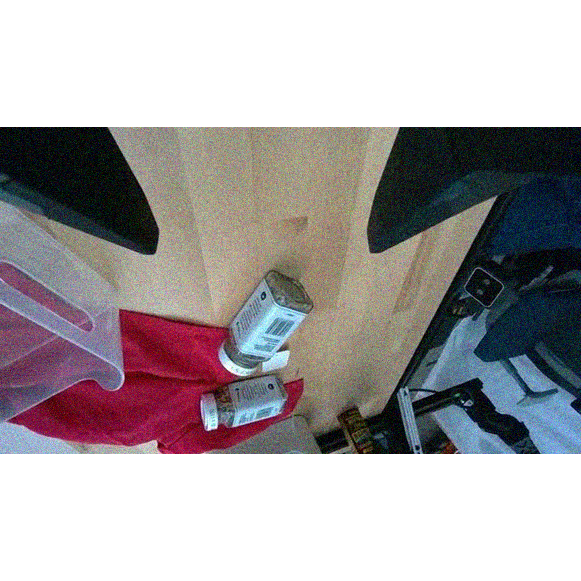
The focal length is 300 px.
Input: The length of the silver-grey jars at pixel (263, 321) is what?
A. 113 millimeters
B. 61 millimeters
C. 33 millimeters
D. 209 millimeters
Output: A
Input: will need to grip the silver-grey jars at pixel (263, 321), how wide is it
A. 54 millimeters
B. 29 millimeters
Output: A
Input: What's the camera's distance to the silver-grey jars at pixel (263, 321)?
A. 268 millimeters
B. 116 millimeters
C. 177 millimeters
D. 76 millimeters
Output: A
